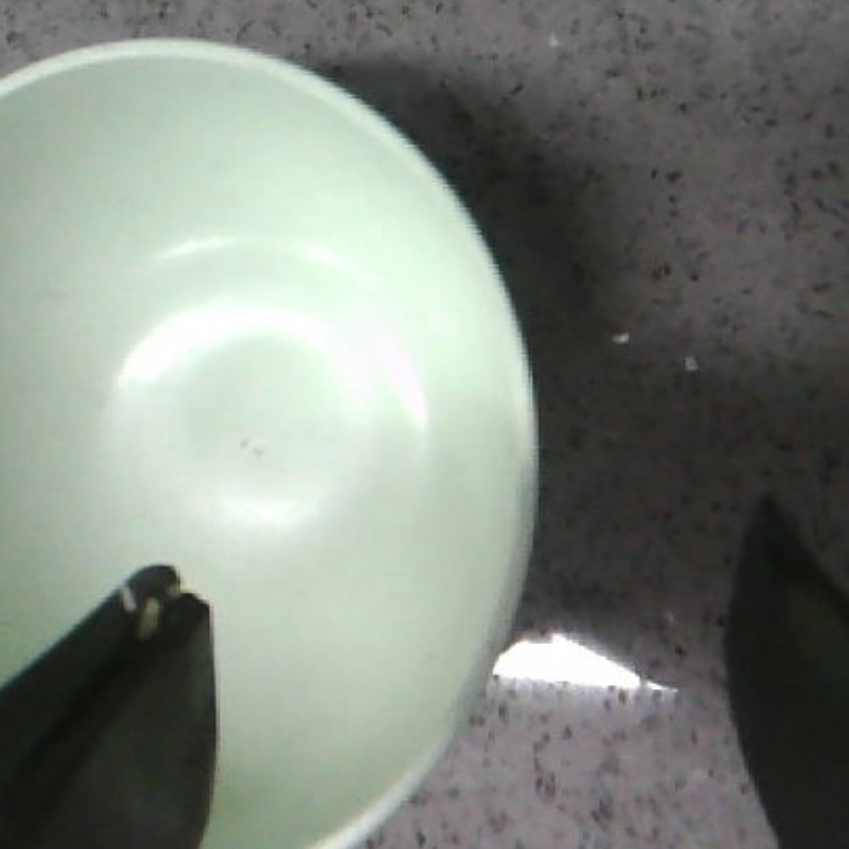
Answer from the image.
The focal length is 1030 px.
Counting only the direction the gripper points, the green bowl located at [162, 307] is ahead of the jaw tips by 0.11 m.
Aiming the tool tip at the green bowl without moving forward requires 0.06 m to the left and 0.00 m up.
